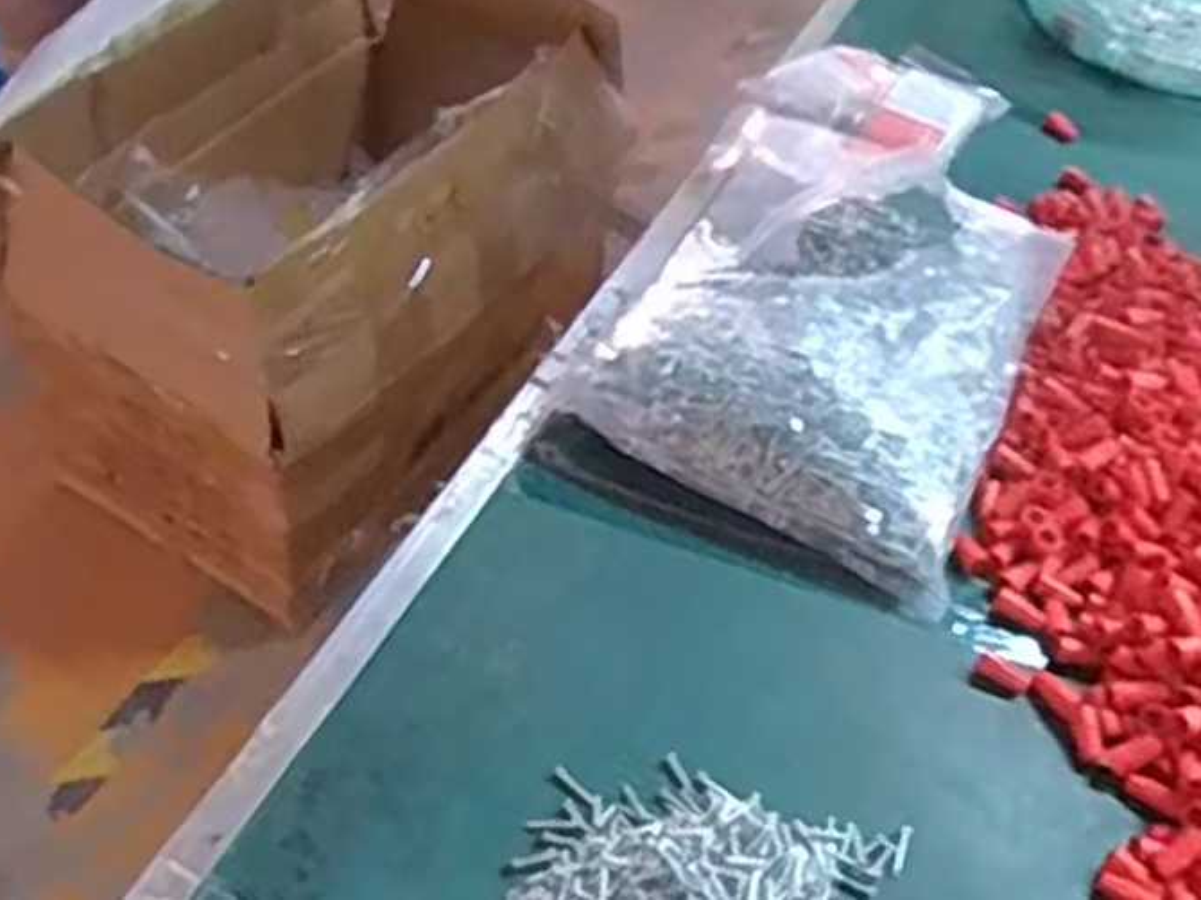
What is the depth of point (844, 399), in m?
0.675
